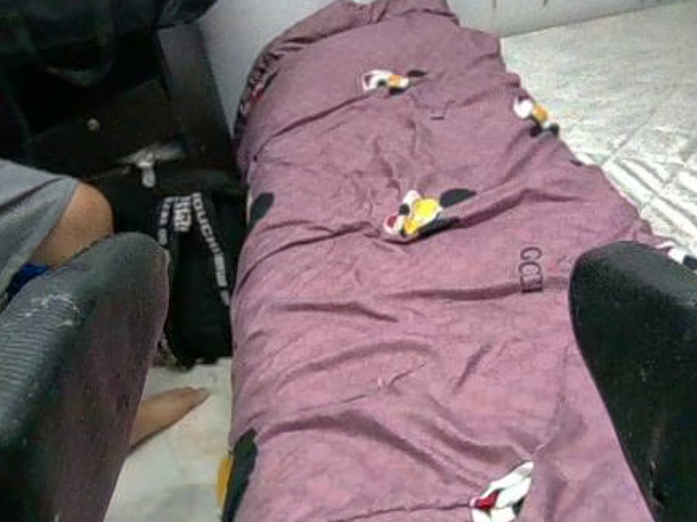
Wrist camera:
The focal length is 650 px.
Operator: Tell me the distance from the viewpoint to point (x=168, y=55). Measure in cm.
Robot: 109.2 cm
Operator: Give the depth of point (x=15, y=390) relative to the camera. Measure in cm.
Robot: 6.0 cm
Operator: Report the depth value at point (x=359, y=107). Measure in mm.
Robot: 1123 mm
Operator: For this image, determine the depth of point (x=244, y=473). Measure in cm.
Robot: 56.6 cm
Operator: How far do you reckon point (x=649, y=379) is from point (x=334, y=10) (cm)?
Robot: 138.7 cm
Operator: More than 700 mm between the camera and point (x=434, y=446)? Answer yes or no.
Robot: no
